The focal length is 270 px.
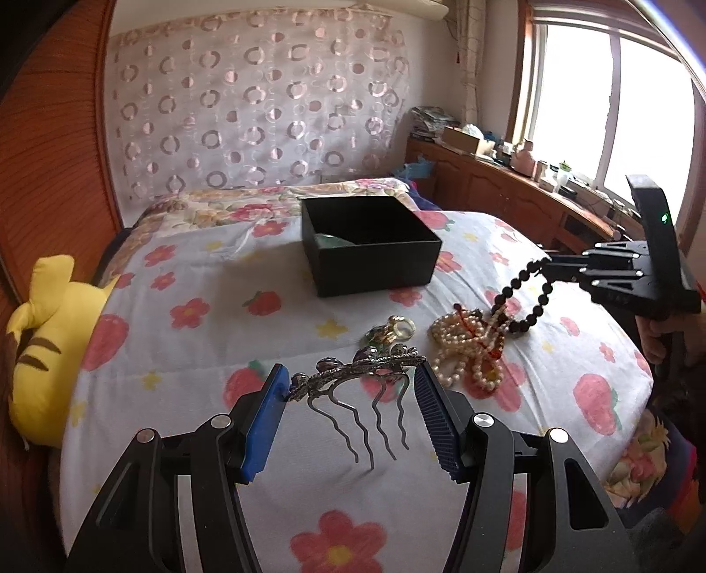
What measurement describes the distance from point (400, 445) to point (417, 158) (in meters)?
2.265

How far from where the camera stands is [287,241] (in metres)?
0.345

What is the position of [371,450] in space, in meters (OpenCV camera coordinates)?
(0.012, 0.097, 0.156)

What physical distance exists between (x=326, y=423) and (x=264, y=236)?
10.72 inches

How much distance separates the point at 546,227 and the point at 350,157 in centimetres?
153.9

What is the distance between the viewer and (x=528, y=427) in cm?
16.6

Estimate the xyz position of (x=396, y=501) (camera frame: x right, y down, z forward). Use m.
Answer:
(0.027, 0.122, 0.129)

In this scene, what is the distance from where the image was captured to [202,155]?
1548 millimetres

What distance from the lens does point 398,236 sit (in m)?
0.346

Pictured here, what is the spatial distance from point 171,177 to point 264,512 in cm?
218.7

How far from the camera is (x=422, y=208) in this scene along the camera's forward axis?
1212 millimetres

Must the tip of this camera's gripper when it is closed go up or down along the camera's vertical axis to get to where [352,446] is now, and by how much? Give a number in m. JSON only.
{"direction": "down", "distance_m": 0.060}

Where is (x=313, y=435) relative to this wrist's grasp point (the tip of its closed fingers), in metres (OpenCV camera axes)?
(-0.025, 0.054, 0.031)

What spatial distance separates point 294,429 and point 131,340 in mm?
186

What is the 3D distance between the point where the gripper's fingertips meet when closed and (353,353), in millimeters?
87

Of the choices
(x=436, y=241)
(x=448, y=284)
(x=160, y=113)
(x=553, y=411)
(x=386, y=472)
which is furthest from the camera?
(x=160, y=113)

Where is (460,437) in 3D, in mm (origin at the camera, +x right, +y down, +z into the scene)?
(33, 42, 70)

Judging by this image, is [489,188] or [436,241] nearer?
[436,241]

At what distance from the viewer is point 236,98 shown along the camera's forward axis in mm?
1372

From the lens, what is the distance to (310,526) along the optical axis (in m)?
0.114

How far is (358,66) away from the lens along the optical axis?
147.1cm

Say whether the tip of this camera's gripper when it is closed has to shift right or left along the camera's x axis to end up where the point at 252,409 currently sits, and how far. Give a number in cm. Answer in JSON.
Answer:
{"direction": "left", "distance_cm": 3.2}

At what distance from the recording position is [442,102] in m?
1.848

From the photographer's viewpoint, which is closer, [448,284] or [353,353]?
[353,353]

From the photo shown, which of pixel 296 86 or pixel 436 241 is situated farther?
pixel 296 86

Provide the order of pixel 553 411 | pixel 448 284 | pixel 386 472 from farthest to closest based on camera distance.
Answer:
pixel 448 284
pixel 553 411
pixel 386 472

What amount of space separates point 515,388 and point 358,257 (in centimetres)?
18.4
